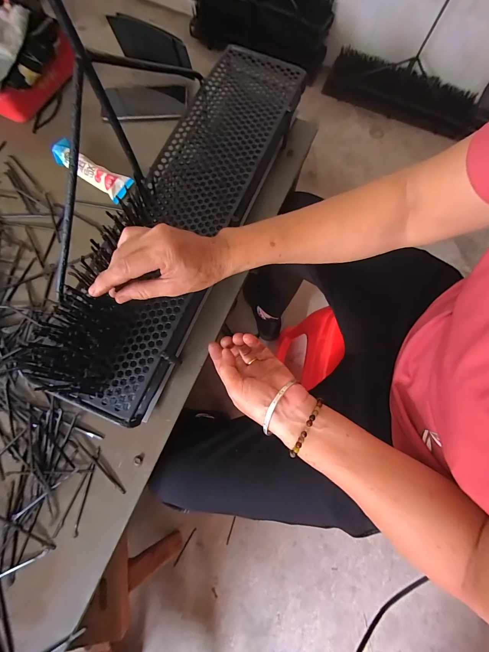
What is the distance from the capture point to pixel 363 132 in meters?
1.292

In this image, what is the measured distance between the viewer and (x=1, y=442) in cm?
39.7

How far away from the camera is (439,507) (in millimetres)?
265

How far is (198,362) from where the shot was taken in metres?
0.428

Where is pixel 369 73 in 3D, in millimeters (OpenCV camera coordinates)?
(526, -1061, 1196)

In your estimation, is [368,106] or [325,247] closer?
[325,247]

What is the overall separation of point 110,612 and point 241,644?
46.8 centimetres

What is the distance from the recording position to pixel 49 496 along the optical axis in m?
0.380

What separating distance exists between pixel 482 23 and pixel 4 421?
5.905 feet

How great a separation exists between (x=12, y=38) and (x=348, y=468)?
30.79 inches

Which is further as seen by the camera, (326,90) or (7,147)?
(326,90)

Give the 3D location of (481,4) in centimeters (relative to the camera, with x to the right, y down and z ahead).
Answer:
(80.0, -108.6, 96.1)

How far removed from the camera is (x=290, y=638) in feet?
2.586

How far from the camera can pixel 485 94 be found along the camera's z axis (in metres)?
1.205

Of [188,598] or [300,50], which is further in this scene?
[300,50]

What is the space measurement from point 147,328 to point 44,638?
0.397 m

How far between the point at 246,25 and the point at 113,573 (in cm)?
196.4

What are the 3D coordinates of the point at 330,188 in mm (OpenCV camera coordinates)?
(364, -582, 1206)

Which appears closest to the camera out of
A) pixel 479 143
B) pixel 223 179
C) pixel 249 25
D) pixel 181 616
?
pixel 479 143

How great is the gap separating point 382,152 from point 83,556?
1625mm

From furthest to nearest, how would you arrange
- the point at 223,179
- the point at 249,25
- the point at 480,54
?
1. the point at 249,25
2. the point at 480,54
3. the point at 223,179

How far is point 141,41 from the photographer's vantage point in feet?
1.736

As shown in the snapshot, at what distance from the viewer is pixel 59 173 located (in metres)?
0.505
